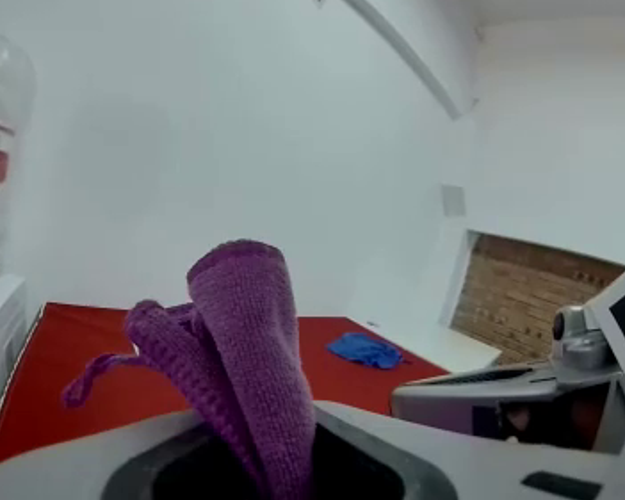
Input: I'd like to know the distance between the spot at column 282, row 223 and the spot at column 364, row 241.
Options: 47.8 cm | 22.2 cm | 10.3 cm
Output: 47.8 cm
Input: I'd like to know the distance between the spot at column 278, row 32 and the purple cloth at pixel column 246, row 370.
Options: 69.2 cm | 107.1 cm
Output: 107.1 cm
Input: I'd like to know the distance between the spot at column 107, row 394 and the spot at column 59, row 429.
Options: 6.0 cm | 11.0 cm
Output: 11.0 cm
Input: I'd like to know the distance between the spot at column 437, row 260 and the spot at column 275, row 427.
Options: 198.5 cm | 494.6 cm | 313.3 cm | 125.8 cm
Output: 198.5 cm
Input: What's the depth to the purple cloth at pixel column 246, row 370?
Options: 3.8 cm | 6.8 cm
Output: 6.8 cm
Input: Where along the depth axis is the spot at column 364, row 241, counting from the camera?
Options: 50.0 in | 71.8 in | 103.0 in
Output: 50.0 in
